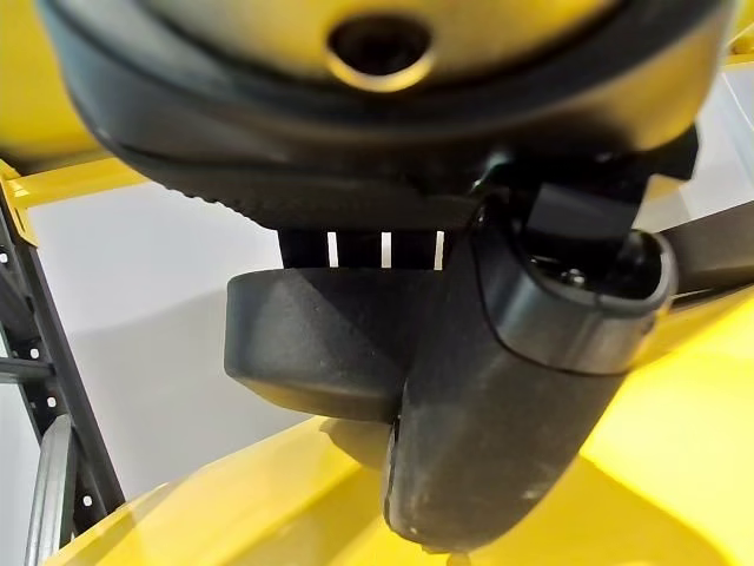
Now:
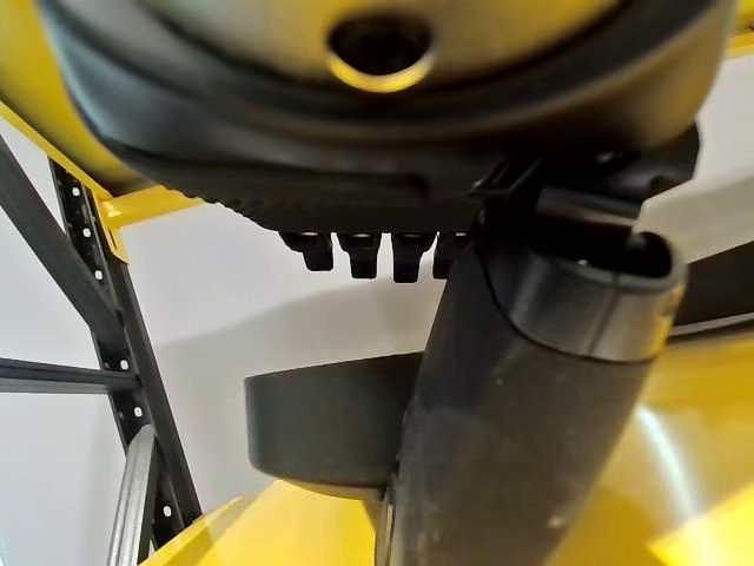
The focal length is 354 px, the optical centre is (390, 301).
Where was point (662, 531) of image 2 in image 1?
hidden
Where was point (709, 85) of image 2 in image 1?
on the gripper
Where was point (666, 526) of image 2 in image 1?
hidden
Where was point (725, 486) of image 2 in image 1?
hidden
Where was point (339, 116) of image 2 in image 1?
on the gripper
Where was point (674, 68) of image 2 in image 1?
on the gripper
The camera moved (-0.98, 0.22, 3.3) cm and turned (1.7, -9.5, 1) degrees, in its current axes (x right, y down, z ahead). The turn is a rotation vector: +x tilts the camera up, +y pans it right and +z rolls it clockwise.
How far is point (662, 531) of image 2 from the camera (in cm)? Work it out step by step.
Same point in image 1: hidden, so can't triangulate
Estimated depth ≈ 10.4 cm
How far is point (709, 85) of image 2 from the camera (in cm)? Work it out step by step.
Same point in image 1: it moves with the camera, so can't triangulate
Estimated depth ≈ 4.6 cm
